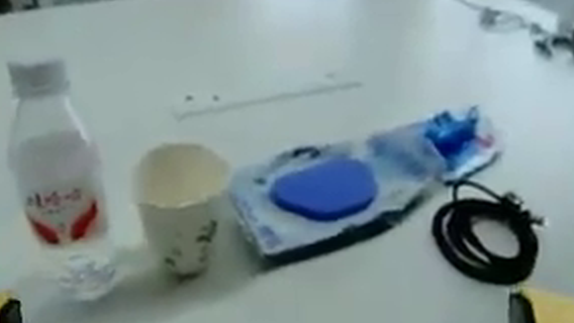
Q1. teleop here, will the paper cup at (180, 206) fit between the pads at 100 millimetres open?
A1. yep

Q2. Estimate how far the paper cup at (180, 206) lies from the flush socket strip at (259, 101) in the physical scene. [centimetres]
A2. about 31.6 centimetres

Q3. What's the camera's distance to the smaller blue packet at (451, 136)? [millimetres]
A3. about 463 millimetres

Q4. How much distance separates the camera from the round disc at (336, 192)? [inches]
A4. about 15.1 inches

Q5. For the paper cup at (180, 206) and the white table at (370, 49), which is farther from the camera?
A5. the white table

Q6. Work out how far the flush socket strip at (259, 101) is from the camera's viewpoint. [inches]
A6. about 22.1 inches

